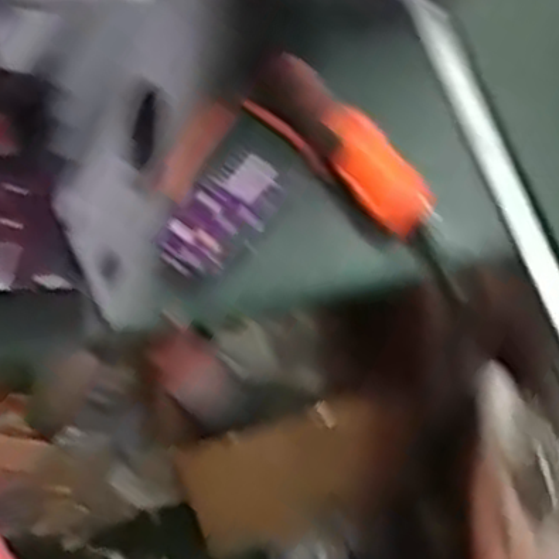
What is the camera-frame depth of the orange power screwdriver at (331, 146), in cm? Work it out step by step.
Edge pixels: (260, 70), (428, 221)
Real size across the line of sight ~ 19.0 cm
Apparent size = sqrt((428 - 260)**2 + (221 - 70)**2) = 226 px
Focal length ~ 970 px
Distance = focal length * real size / apparent size = 970 * 19.0 / 226 = 81.5 cm
